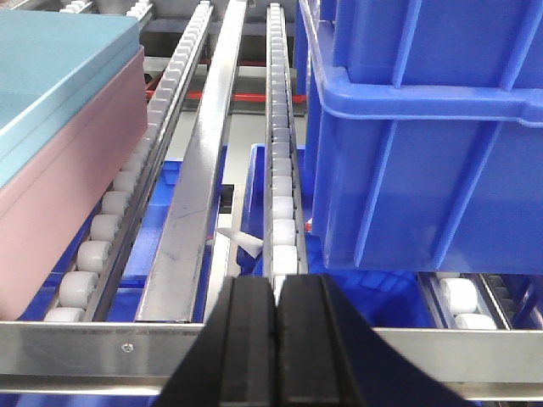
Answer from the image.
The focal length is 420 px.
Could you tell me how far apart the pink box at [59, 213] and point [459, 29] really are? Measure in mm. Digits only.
317
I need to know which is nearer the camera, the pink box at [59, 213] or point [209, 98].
pink box at [59, 213]
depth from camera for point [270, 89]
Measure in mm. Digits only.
670
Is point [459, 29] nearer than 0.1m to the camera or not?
No.
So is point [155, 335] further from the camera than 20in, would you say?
No.
